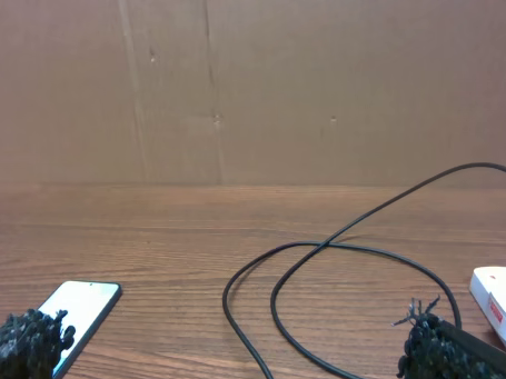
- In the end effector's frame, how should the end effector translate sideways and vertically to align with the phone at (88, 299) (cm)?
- 16.1 cm left / 18.8 cm down.
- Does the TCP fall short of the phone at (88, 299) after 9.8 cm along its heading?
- Yes.
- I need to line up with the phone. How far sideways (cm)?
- 16.1 cm left.
